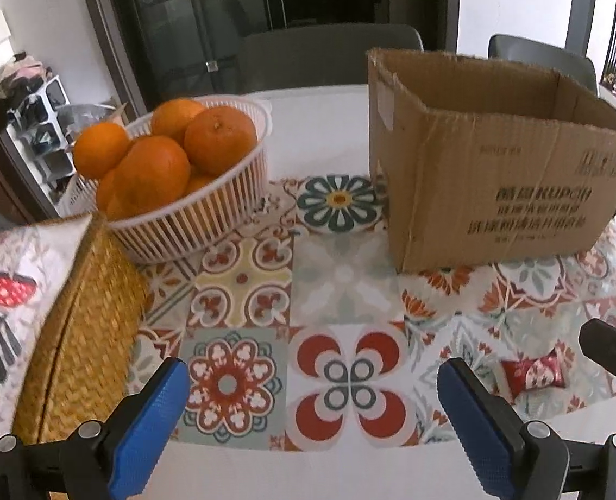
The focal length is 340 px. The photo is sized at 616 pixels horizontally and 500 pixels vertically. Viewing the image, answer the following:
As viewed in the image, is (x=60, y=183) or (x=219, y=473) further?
(x=60, y=183)

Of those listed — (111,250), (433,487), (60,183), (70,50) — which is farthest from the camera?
(60,183)

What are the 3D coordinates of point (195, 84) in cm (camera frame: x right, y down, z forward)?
(-54.7, -81.3, 143.0)

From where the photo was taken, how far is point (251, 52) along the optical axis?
55.7 centimetres

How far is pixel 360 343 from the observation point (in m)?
0.25

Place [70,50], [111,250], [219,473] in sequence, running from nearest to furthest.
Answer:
1. [219,473]
2. [111,250]
3. [70,50]

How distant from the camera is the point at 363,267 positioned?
294mm

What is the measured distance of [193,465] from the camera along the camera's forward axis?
19.3cm

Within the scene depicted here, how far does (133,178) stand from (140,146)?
30 mm

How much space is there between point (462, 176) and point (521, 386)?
0.15 meters

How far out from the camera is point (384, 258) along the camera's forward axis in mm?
298

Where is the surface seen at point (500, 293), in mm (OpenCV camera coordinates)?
(169, 36, 258)

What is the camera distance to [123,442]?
63 millimetres

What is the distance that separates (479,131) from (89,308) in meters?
0.29

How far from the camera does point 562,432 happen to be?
0.17 m

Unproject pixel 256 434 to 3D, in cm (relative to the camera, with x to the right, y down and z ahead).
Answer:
(-3.7, 12.9, 20.8)

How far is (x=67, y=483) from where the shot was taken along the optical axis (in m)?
0.04

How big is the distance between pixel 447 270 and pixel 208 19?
1490 mm

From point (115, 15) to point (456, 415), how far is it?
176.8 cm

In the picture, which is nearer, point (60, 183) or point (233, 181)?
point (233, 181)

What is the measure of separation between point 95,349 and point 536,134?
0.34 m

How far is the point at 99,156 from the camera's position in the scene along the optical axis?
1.065 feet

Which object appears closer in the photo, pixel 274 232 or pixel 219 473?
pixel 219 473
